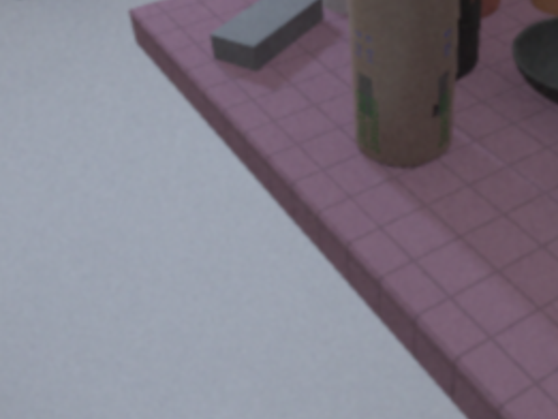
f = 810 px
the spot at pixel [1, 370] distance to camera (centimeters) = 143.7
closer: the spot at pixel [420, 3] or the spot at pixel [257, 7] = spot at pixel [420, 3]
viewer distance to the spot at pixel [445, 375] (centimeters) = 33.5
measured depth of the spot at pixel [467, 163] (centimeters) = 41.2
closer one (the spot at pixel [499, 362], the spot at pixel [311, 246]) = spot at pixel [499, 362]
